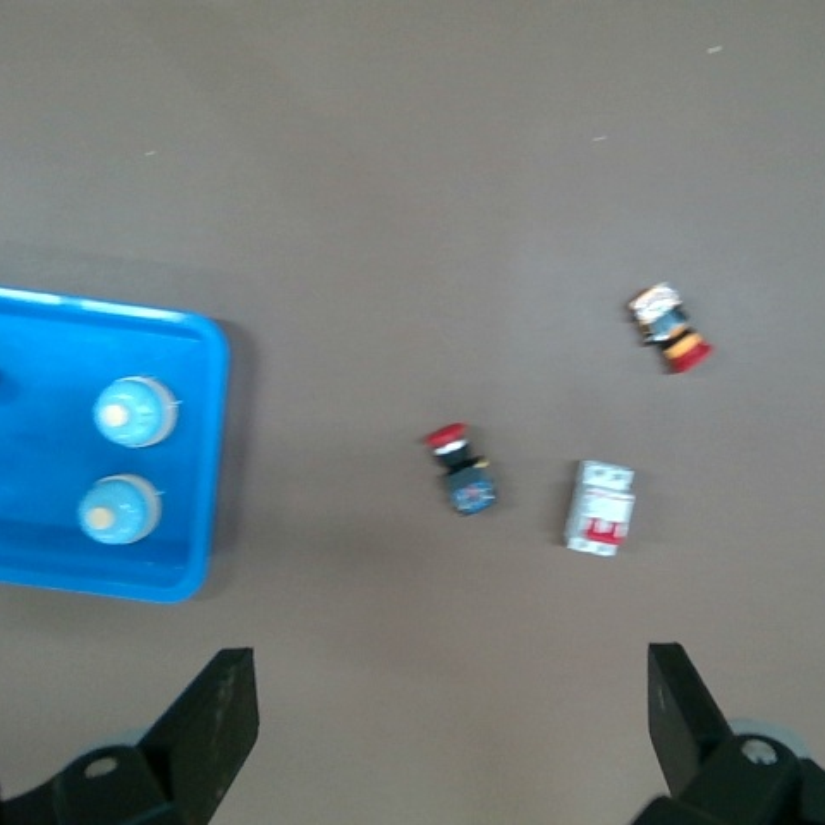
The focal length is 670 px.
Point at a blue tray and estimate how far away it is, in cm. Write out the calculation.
Pixel: (31, 447)
Edge pixels: (53, 586), (90, 300)
Size in pixels = √((90 - 53)² + (586 - 300)²) = 288 px
Real size ≈ 26.1 cm
Distance = focal length · real size / size in pixels = 670 · 26.1 / 288 = 60.7 cm
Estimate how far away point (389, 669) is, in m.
0.633
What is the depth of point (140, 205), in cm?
59.7
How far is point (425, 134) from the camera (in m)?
0.592
